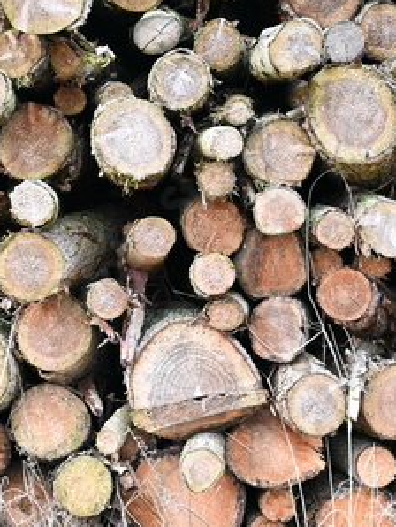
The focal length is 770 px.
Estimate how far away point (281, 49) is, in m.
3.146
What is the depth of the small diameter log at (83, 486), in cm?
297.3
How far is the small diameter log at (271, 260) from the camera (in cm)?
323.8
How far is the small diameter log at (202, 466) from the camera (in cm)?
289.6
